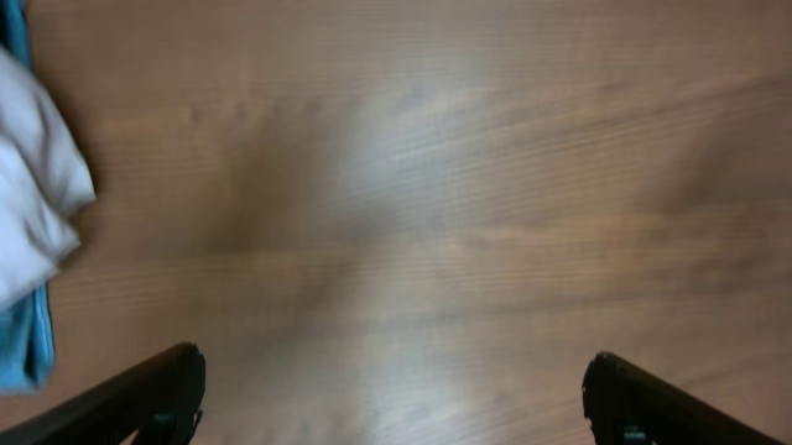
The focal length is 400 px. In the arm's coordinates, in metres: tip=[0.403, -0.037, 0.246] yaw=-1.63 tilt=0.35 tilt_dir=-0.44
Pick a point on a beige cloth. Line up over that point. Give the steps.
Beige cloth: at (45, 178)
Going straight down, the gripper lands at: (356, 224)
Error right in the picture ~ -0.201 m
Error up in the picture ~ 0.039 m
Picture right, in the arm's axes = (cos(yaw), sin(yaw)) = (cos(-1.63), sin(-1.63)) = (-0.059, -0.998)
Picture up, in the arm's axes = (-sin(yaw), cos(yaw)) = (0.998, -0.059)
Move = error right * picture right + error up * picture up = -0.201 * (-0.059, -0.998) + 0.039 * (0.998, -0.059) = (0.051, 0.198) m
Target = tip + move = (0.403, -0.037) + (0.051, 0.198) = (0.454, 0.161) m
Distance to move = sqrt(0.051**2 + 0.198**2) = 0.204 m
Lined up already (within 0.02 m)? 0.204 >= 0.02, so no
